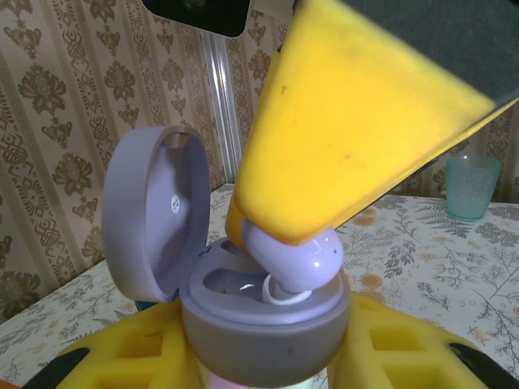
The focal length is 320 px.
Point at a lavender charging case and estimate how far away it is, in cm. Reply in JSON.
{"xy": [256, 344], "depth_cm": 5.6}
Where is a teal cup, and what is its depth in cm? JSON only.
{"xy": [473, 176], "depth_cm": 50.4}
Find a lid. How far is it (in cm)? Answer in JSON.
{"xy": [157, 188], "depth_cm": 7.6}
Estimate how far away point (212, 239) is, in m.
0.587
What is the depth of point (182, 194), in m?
0.092
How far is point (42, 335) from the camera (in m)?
0.400
